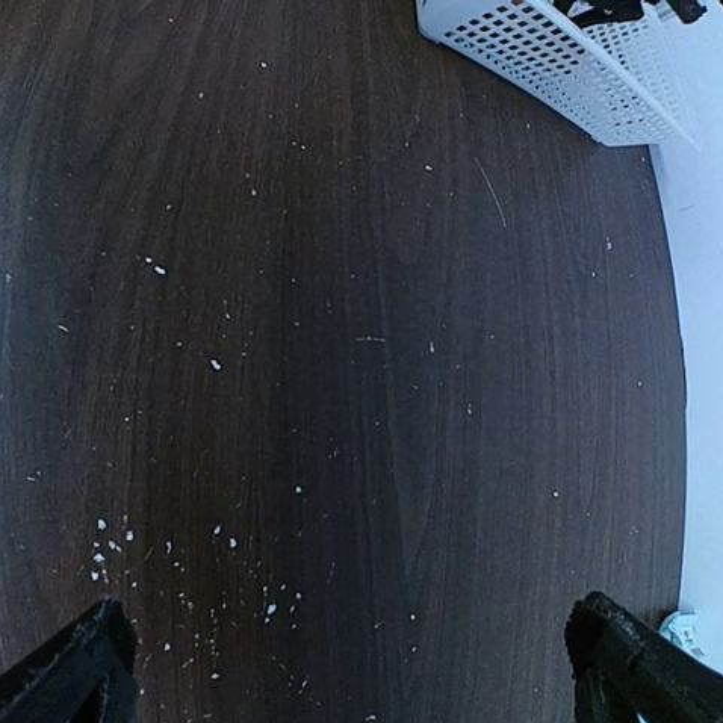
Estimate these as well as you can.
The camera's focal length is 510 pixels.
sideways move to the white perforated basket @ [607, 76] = right by 20.9 centimeters
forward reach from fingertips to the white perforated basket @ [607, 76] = 33.4 centimeters
